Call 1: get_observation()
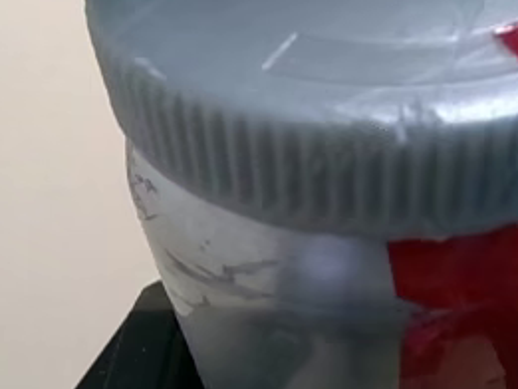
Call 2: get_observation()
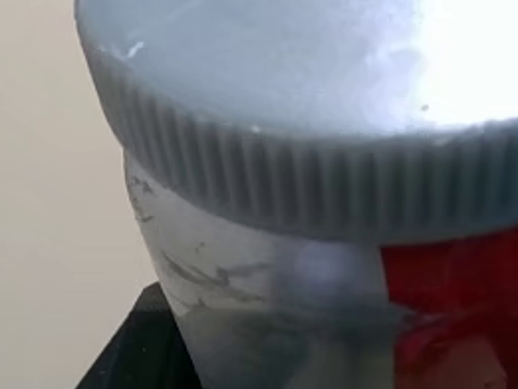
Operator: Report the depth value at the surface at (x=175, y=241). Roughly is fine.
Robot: about 8 centimeters
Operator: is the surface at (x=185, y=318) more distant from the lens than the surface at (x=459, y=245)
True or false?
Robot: true
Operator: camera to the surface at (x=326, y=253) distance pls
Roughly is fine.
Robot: about 7 centimeters
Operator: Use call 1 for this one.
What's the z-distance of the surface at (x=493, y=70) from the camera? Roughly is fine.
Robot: about 6 centimeters
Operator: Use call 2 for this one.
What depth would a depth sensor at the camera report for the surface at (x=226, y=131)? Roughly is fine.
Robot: about 6 centimeters
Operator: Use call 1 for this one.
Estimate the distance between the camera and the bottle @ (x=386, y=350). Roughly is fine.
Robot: about 7 centimeters
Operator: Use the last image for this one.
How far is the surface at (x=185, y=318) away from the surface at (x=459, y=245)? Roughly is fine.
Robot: about 4 centimeters
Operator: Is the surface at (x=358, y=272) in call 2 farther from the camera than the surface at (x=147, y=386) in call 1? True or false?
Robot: false
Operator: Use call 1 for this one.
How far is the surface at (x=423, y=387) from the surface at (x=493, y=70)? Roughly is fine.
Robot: about 3 centimeters
